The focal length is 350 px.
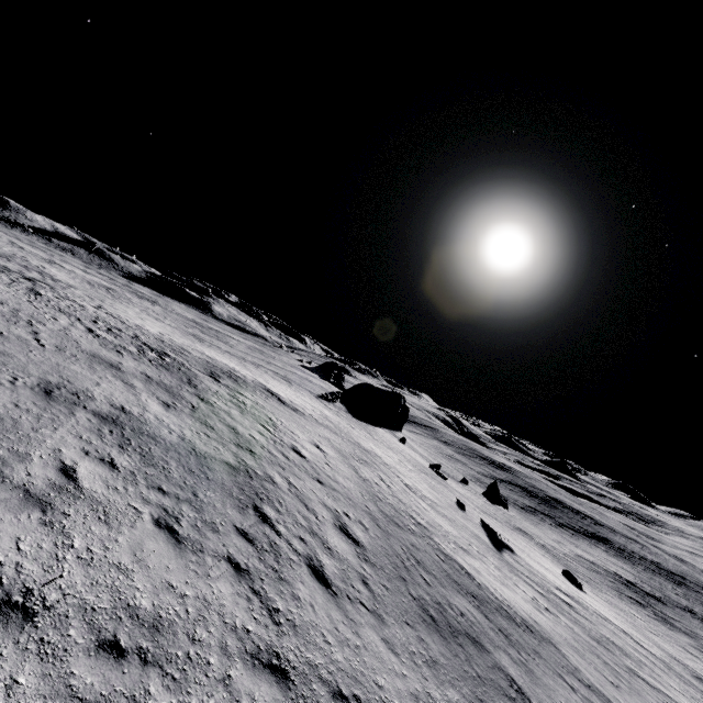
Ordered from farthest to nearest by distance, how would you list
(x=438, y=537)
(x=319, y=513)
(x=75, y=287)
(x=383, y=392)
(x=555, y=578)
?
1. (x=383, y=392)
2. (x=75, y=287)
3. (x=555, y=578)
4. (x=438, y=537)
5. (x=319, y=513)

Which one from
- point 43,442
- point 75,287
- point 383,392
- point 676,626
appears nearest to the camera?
point 43,442

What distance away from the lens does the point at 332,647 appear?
7.46 meters

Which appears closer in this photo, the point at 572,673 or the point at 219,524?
the point at 219,524

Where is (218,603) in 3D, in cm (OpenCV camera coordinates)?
(-254, 480, 669)

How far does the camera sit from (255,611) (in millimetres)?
7082

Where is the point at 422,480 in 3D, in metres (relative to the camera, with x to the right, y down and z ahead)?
(6.69, 12.19, 33.19)

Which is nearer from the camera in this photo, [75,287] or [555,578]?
[555,578]

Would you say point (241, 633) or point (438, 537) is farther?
point (438, 537)

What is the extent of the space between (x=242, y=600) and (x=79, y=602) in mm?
2959

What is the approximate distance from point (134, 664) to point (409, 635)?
7269 mm

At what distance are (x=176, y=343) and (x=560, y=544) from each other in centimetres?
6275

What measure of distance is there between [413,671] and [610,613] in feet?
116

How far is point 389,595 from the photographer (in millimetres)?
10586

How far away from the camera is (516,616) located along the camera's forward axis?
14.5m

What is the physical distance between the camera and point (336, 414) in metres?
39.2

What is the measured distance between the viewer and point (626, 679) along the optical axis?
15.7m

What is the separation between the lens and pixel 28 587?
4.97 meters

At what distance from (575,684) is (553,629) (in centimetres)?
401

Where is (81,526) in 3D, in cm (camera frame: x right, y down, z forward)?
(-491, 319, 640)

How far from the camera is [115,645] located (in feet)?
16.4

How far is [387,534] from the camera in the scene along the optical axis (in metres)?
14.3

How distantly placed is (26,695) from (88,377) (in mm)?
10521
